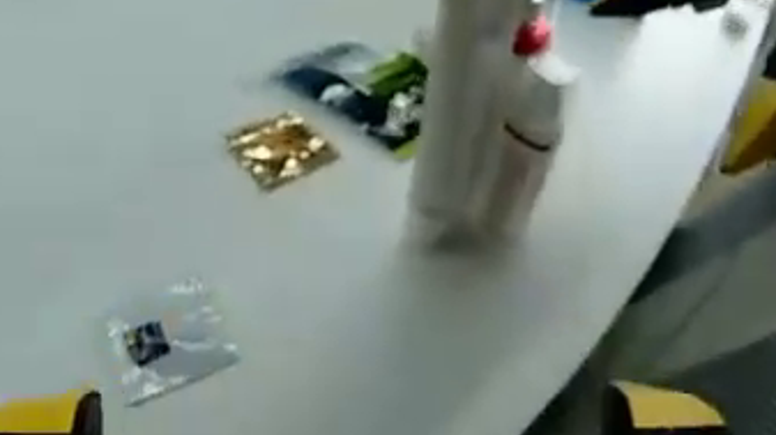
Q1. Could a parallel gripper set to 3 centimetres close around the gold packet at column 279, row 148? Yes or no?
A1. no

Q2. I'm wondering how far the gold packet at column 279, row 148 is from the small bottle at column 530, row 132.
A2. about 183 millimetres

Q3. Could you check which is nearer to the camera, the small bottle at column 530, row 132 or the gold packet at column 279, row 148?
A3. the small bottle

